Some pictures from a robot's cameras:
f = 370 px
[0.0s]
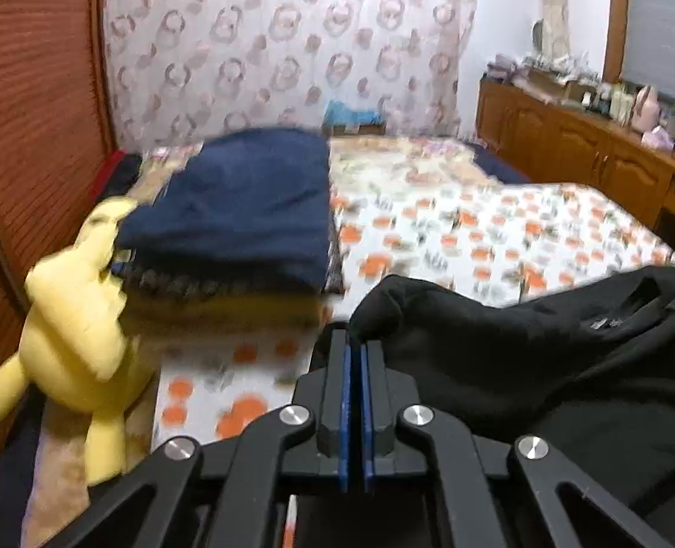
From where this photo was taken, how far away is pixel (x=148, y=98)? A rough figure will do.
1782 mm
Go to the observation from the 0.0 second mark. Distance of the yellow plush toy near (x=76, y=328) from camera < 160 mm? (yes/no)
no
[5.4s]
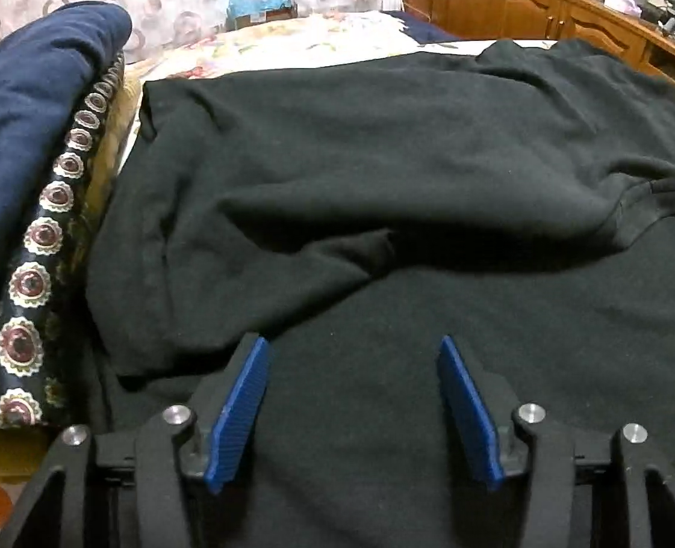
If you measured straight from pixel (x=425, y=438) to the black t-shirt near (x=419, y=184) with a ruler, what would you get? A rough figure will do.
97 mm
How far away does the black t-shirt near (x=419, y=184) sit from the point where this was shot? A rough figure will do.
145 mm
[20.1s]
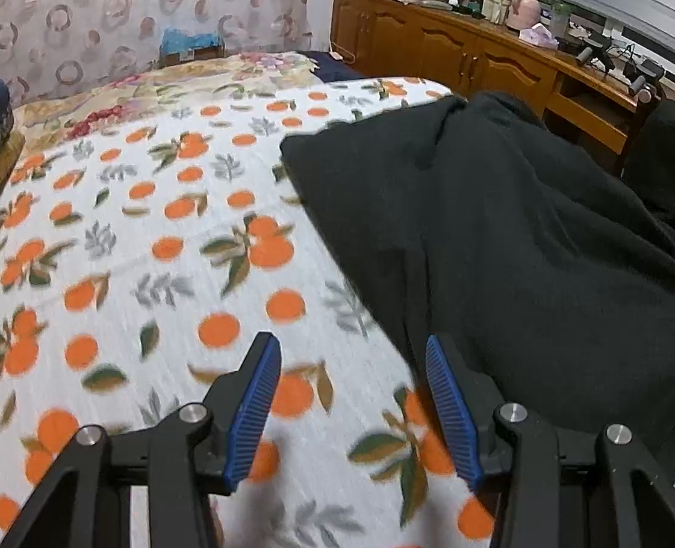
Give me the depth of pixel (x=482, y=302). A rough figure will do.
162 mm
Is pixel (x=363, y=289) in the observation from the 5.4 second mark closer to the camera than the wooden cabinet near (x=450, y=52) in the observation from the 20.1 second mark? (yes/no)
yes
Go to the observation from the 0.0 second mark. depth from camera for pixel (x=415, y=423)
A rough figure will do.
75 mm
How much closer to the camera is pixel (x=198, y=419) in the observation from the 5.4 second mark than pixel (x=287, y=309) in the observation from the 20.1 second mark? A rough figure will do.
112 mm
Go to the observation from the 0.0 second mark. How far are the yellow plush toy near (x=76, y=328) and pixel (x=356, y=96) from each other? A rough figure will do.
2067 mm
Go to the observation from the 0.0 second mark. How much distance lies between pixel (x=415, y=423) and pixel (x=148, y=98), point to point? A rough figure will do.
2300 mm
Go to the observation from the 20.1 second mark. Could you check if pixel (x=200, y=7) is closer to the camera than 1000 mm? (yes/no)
no
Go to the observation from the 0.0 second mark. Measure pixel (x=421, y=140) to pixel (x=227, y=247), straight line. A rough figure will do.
1495 mm
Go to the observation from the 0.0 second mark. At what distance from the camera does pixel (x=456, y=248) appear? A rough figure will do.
420 mm
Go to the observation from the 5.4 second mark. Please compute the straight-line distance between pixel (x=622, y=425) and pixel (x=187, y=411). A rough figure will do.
144 mm
